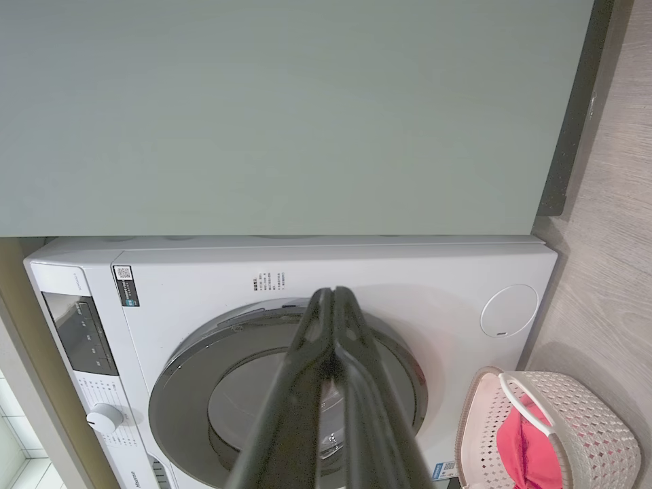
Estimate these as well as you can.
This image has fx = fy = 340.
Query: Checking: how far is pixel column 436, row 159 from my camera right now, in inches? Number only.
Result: 19.2
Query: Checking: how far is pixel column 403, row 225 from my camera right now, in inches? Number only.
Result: 20.4
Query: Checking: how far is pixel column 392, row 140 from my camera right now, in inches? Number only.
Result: 18.6
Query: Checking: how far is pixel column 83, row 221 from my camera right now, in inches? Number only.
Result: 18.1
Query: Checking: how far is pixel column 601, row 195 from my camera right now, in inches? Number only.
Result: 20.4
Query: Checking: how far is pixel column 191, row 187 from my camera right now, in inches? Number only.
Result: 18.2
